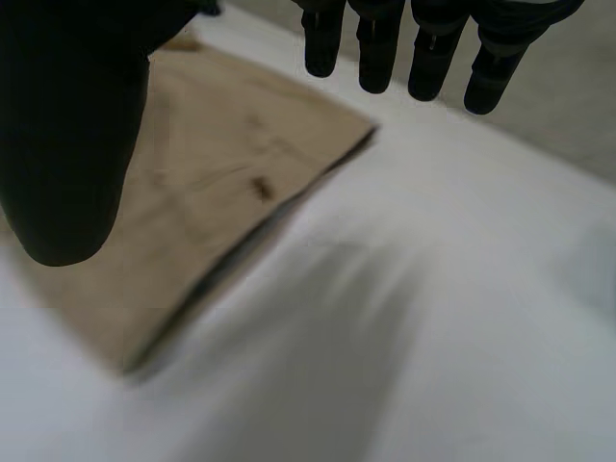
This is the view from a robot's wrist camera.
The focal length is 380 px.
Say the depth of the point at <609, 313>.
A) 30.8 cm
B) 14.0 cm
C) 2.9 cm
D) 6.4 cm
A)
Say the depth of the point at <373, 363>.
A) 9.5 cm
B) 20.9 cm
B)
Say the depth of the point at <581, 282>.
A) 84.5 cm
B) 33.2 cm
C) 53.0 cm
B)
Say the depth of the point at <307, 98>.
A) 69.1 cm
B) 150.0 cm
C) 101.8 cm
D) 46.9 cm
D)
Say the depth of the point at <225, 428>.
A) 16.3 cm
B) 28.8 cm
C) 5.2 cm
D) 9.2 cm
A)
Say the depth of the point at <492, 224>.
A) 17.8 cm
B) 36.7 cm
B)
